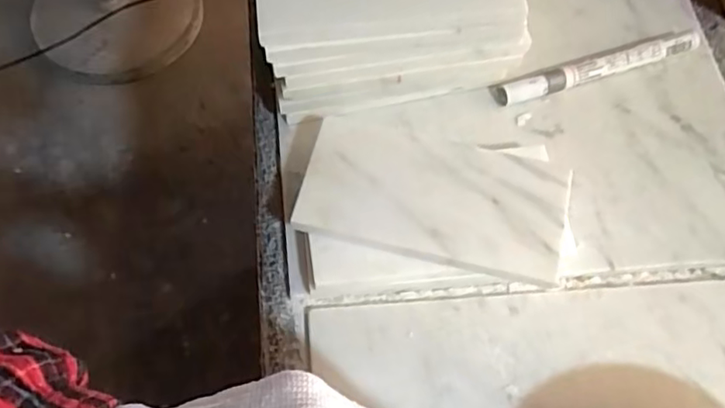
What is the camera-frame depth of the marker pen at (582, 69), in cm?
41.1
